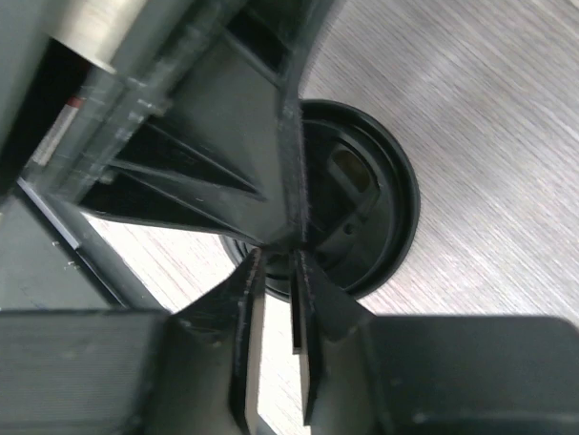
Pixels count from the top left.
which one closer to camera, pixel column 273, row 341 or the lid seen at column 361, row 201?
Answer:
The lid seen at column 361, row 201
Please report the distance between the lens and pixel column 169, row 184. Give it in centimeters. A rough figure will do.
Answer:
11 cm
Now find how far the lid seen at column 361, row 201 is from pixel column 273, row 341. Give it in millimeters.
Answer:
171 mm
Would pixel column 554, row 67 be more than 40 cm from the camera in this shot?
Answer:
No
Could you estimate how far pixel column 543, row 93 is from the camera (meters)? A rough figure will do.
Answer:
0.20 m
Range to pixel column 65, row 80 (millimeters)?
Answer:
65 mm
